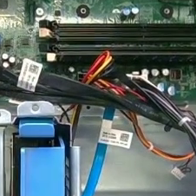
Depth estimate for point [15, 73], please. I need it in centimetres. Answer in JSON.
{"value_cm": 23.9}
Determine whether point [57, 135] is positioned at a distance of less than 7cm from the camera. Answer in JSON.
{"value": false}
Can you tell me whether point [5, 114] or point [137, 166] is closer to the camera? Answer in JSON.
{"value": "point [5, 114]"}
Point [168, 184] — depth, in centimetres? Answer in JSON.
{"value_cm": 33.1}
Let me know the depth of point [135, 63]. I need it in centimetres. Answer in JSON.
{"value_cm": 31.1}
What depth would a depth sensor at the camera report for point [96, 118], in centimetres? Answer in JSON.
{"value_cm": 32.0}
